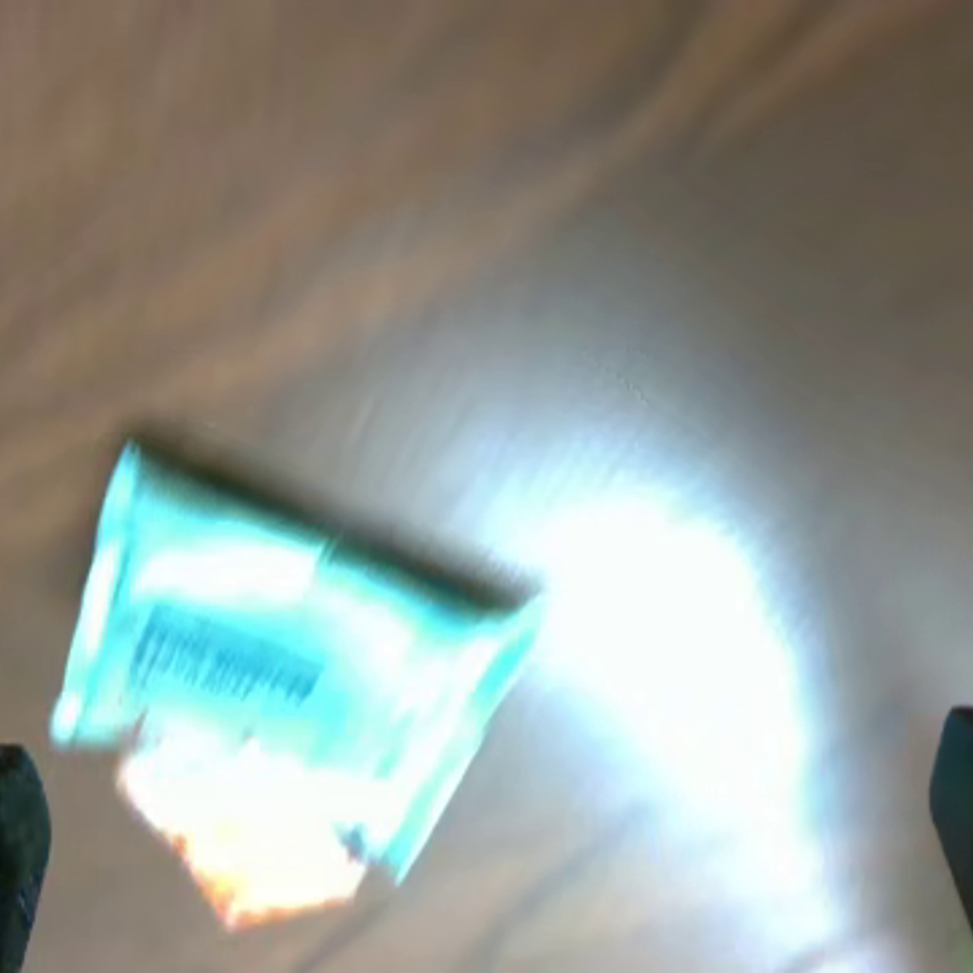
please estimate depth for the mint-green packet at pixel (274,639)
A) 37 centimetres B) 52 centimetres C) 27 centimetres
C)

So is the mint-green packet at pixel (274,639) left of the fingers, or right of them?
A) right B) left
B)

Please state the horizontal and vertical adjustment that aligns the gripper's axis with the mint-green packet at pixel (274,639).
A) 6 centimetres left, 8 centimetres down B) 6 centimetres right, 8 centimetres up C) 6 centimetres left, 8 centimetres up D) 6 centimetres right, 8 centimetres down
A)

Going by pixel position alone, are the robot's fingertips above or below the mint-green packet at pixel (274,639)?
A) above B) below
B)

